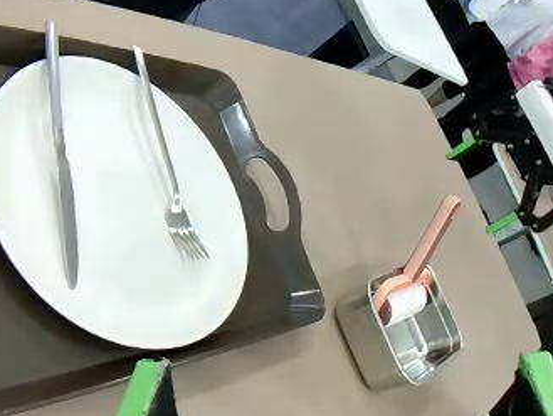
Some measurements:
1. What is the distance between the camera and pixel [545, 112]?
~48.8 cm
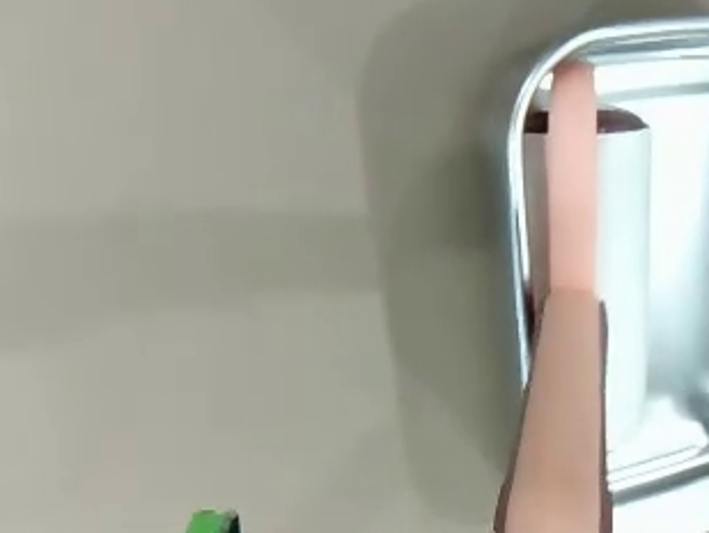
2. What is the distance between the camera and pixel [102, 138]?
~23.9 cm
